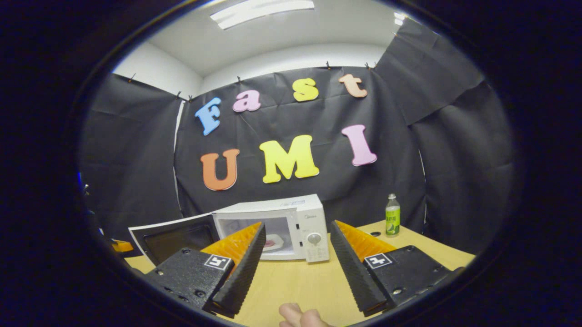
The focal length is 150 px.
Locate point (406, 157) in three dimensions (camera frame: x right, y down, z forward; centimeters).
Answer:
(76.7, -6.8, 75.4)

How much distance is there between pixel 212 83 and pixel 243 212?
194.1 centimetres

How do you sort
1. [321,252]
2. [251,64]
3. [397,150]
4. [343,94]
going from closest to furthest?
1. [321,252]
2. [397,150]
3. [343,94]
4. [251,64]

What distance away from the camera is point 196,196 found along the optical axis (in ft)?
2.717

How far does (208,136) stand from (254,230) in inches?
41.02

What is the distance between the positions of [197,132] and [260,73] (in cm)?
93.6

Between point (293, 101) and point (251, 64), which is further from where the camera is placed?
point (251, 64)

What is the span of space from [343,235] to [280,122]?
3.094 feet

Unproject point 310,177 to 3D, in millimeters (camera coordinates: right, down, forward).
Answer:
(110, 78, 865)

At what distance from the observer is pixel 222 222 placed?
0.496 metres

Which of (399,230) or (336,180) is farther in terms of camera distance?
(336,180)

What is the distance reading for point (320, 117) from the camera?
91.7 centimetres

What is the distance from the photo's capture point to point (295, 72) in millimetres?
993

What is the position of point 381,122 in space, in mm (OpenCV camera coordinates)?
(619, -340, 826)

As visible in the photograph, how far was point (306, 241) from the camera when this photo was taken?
0.408m

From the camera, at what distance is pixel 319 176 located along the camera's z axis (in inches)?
33.61

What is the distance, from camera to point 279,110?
3.158ft

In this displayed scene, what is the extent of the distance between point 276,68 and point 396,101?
129.5 centimetres

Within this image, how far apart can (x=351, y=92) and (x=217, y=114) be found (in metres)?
1.042

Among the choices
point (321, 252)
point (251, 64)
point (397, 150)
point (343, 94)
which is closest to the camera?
point (321, 252)

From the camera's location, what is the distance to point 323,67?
968mm

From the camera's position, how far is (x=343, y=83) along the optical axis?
92.2cm

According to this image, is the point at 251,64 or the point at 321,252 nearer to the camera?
the point at 321,252
